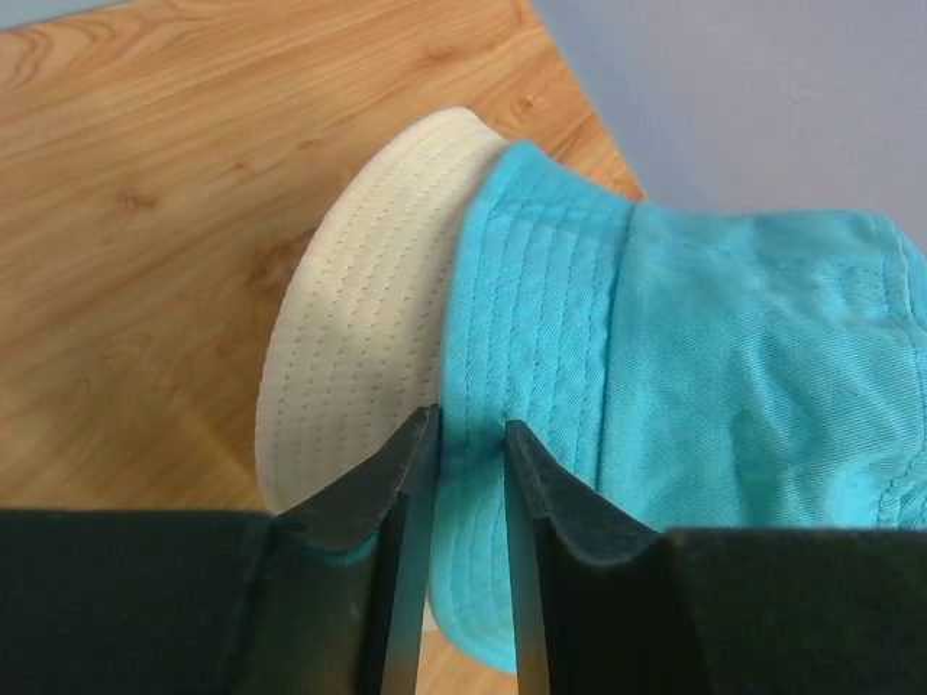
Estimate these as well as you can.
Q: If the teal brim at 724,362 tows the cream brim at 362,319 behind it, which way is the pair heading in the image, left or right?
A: Right
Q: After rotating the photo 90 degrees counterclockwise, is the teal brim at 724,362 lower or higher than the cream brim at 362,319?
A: Higher
